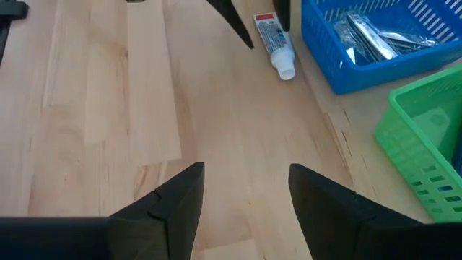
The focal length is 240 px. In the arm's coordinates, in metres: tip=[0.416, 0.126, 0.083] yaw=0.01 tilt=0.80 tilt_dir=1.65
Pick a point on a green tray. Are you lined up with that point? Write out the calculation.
Green tray: at (434, 126)
Where the gripper would land, going straight down: (250, 202)
Error right in the image ≈ 0.167 m
Error up in the image ≈ 0.063 m
Image right, in the arm's axes = (cos(yaw), sin(yaw)) = (cos(0.01), sin(0.01)) = (1.000, 0.010)
Image up, in the arm's axes = (-sin(yaw), cos(yaw)) = (-0.010, 1.000)
Move = error right * image right + error up * image up = 0.167 * (1.000, 0.010) + 0.063 * (-0.010, 1.000) = (0.166, 0.065) m
New position = tip + move = (0.416, 0.126) + (0.166, 0.065) = (0.582, 0.191) m
Distance to move = sqrt(0.166^2 + 0.065^2) = 0.178 m
Lined up (within 0.02 m)? 0.178 >= 0.02, so no
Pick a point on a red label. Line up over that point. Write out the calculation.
Red label: at (263, 16)
Where the gripper would land, going straight down: (250, 202)
Error right in the image ≈ 0.023 m
Error up in the image ≈ 0.211 m
Image right, in the arm's axes = (cos(yaw), sin(yaw)) = (cos(0.01), sin(0.01)) = (1.000, 0.010)
Image up, in the arm's axes = (-sin(yaw), cos(yaw)) = (-0.010, 1.000)
Move = error right * image right + error up * image up = 0.023 * (1.000, 0.010) + 0.211 * (-0.010, 1.000) = (0.021, 0.211) m
New position = tip + move = (0.416, 0.126) + (0.021, 0.211) = (0.437, 0.337) m
Distance to move = sqrt(0.021^2 + 0.211^2) = 0.212 m
Lined up before the move (within 0.02 m)? 0.212 >= 0.02, so no
